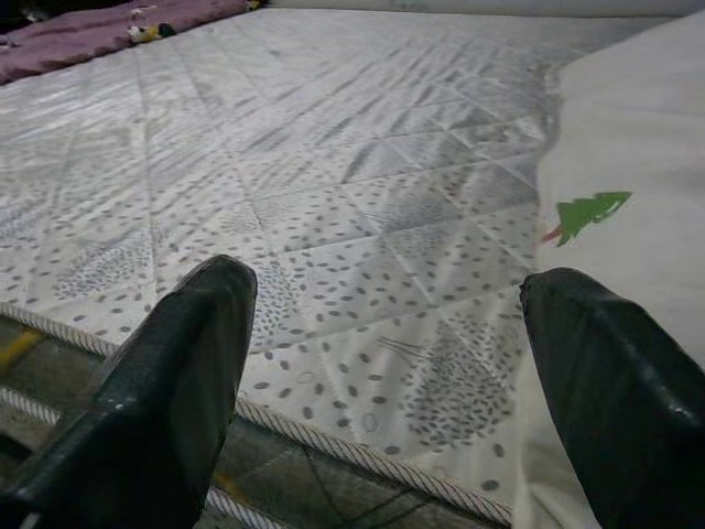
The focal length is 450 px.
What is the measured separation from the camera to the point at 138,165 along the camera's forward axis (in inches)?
21.30

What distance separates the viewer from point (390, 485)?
23.4cm

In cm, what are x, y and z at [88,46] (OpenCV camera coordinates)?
(-60.7, -49.1, 103.7)

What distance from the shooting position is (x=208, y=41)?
3.667 ft

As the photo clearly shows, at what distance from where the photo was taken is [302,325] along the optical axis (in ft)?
1.043

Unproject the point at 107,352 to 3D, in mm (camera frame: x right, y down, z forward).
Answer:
(-166, 63, 304)

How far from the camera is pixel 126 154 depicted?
571 millimetres

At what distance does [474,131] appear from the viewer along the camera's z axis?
1.963 feet

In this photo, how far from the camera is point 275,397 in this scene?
271 mm

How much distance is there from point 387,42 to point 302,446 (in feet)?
3.240

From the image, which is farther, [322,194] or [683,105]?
[322,194]

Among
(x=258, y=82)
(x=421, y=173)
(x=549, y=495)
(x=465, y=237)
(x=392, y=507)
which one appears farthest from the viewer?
(x=258, y=82)

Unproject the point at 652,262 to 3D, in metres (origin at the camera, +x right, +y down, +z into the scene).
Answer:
(0.134, 0.002, 0.199)

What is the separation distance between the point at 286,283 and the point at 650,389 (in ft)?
1.006

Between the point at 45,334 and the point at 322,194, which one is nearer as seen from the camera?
the point at 45,334

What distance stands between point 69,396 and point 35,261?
14.2cm

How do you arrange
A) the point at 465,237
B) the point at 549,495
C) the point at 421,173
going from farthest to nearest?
1. the point at 421,173
2. the point at 465,237
3. the point at 549,495

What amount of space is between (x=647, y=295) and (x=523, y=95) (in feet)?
1.988

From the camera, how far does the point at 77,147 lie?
0.601m

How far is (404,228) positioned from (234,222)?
6.40 inches

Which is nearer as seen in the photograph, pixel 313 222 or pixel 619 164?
pixel 619 164

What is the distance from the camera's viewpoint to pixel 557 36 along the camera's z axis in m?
1.006

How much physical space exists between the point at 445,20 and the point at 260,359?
120.1 centimetres
